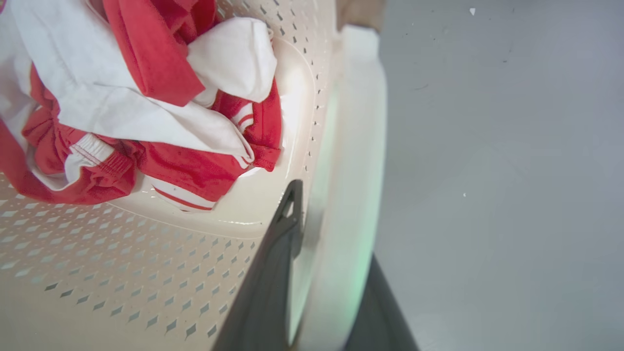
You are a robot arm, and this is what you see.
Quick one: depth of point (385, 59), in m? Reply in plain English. The range from the camera to point (385, 59) is 0.242 meters.
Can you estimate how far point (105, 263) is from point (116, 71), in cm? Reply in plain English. The distance separating point (116, 71) and point (105, 263) is roughly 15.6 centimeters.
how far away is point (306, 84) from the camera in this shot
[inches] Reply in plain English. Point (306, 84) has a depth from the camera of 8.7 inches.
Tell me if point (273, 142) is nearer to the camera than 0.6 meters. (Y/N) Y
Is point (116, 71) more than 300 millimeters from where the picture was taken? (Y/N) N
